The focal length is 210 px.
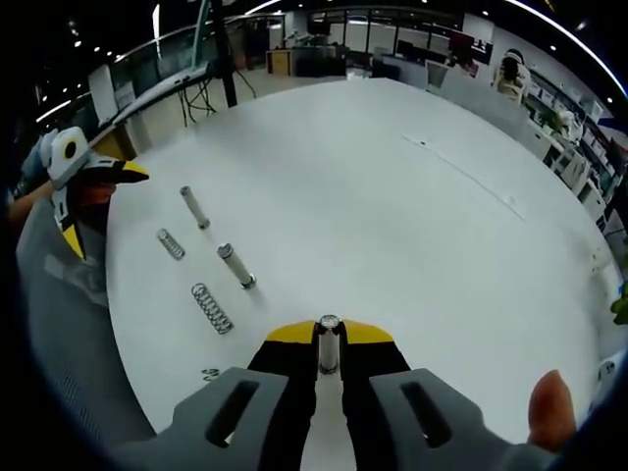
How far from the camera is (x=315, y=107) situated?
46.3 centimetres

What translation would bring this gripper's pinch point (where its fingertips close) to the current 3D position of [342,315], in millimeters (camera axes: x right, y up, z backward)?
(14, -7, -41)

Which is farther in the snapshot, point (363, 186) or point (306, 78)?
point (306, 78)

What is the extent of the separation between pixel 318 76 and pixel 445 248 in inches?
189.69

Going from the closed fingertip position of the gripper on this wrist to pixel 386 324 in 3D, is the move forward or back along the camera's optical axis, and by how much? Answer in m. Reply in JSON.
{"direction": "forward", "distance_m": 0.035}

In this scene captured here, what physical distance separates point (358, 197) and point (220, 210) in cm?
17.5

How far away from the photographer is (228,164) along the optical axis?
304 mm

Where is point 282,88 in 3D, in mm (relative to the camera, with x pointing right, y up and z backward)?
(-656, 2416, -2831)

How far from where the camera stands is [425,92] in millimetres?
727

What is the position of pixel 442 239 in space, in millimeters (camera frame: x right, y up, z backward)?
(141, -7, -215)

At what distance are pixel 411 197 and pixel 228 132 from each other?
38.4 cm

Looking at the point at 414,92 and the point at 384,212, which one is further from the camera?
the point at 414,92

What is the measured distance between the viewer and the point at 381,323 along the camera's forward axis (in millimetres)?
161

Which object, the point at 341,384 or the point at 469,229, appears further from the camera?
the point at 469,229

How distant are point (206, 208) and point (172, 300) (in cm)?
12.7

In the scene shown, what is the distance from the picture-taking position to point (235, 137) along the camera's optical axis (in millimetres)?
364

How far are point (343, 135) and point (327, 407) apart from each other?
399 mm

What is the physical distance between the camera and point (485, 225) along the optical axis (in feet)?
0.761

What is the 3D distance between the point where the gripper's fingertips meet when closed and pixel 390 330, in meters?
0.066

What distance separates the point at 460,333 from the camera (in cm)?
14.9

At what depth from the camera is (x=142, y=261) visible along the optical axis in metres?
0.190

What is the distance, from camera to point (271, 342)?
0.084m

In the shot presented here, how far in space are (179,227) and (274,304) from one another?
0.167 metres

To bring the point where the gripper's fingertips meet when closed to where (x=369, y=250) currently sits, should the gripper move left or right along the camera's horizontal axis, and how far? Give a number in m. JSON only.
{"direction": "right", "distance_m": 0.044}

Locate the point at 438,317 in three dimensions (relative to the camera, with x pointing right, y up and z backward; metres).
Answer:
(0.108, -0.078, -0.161)

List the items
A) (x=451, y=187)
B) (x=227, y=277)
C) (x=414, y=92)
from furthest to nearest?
(x=414, y=92), (x=451, y=187), (x=227, y=277)

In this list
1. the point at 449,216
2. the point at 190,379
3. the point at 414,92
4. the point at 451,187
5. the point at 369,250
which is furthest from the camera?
the point at 414,92
